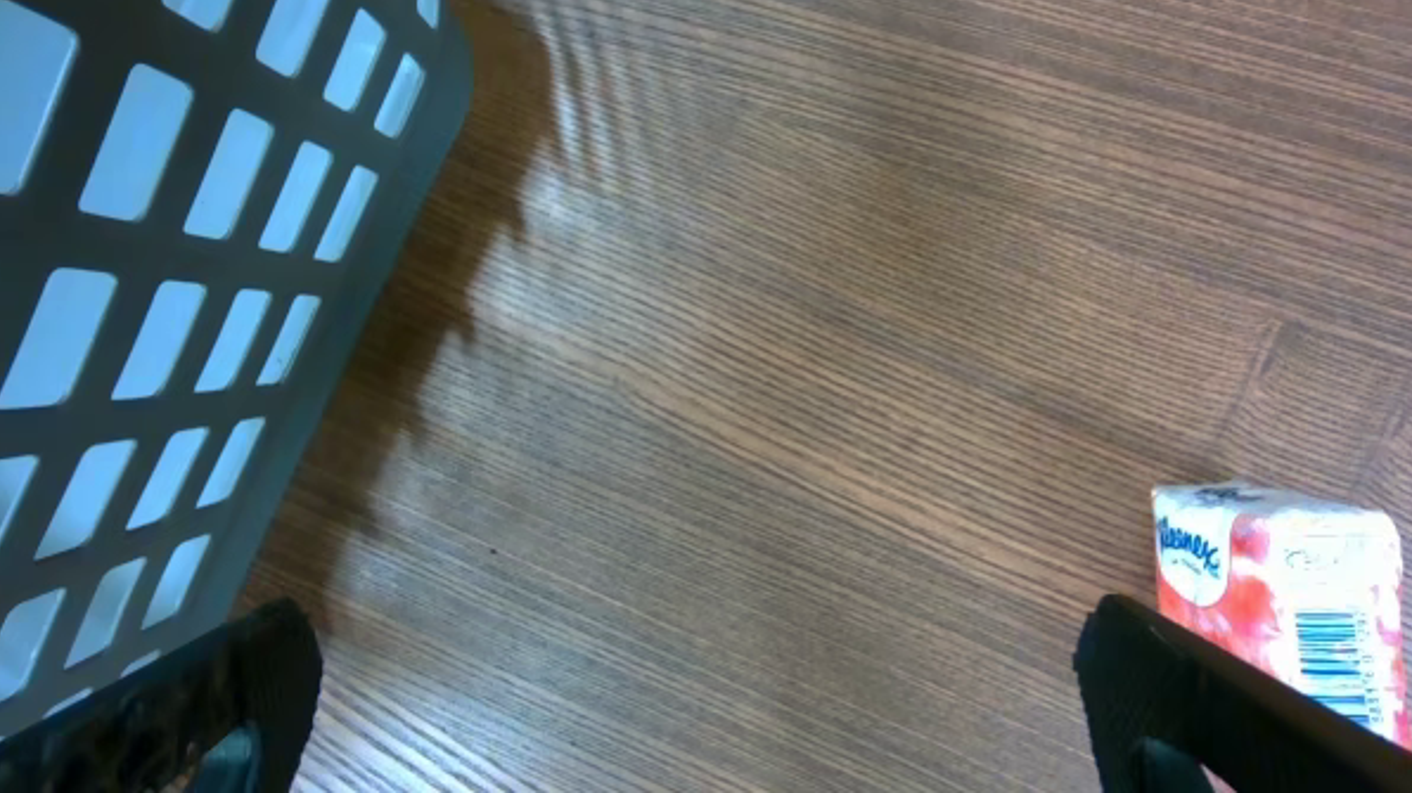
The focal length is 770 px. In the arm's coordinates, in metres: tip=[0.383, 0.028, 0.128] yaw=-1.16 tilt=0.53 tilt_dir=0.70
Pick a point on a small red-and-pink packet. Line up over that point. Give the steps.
Small red-and-pink packet: at (1278, 559)
Spot straight below the gripper: (774, 503)
Gap right in the picture ≈ 0.112 m
Gap up in the picture ≈ -0.003 m
Picture right, in the arm's axes = (cos(yaw), sin(yaw)) = (cos(-1.16), sin(-1.16)) = (0.399, -0.917)
Picture up, in the arm's axes = (-sin(yaw), cos(yaw)) = (0.917, 0.399)
Move = gap right × picture right + gap up × picture up = 0.112 × (0.399, -0.917) + (-0.003) × (0.917, 0.399) = (0.042, -0.104) m
Goal = tip + move = (0.383, 0.028) + (0.042, -0.104) = (0.425, -0.076) m
Distance to move = √(0.042² + (-0.104)²) = 0.112 m
Lined up already (within 0.02 m)? 0.112 ≥ 0.02, so no
